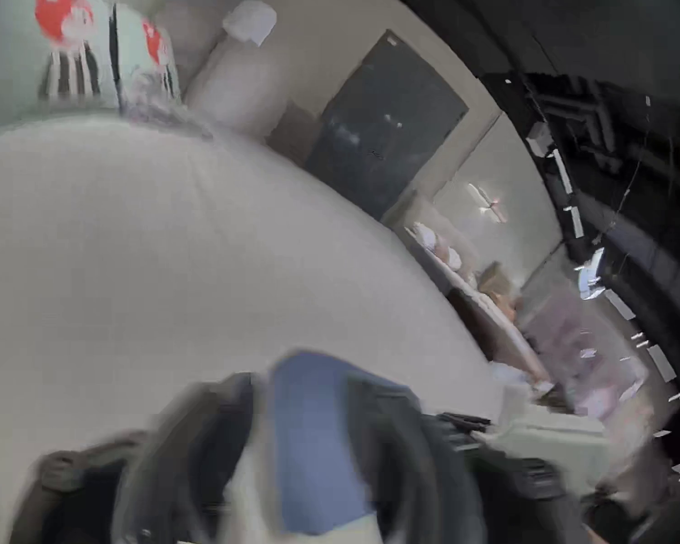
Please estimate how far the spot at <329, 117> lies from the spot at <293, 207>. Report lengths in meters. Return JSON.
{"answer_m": 2.418}

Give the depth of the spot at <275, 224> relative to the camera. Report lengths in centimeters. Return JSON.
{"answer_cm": 48.4}

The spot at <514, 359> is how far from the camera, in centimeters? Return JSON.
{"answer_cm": 203.2}

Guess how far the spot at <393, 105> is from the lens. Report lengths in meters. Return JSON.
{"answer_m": 2.571}

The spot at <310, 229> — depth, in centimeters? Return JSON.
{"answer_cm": 60.0}

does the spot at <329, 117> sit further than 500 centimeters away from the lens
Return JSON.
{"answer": false}

